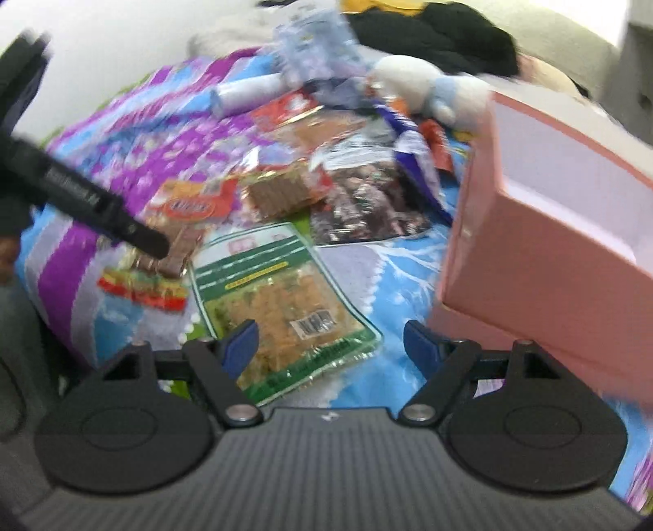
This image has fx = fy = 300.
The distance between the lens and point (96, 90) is 32.2 inches.
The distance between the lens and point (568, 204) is 14.1 inches.
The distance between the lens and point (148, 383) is 2.4 inches.
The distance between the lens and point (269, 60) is 22.5 inches.
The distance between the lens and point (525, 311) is 6.3 inches.
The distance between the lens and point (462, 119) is 16.5 inches.
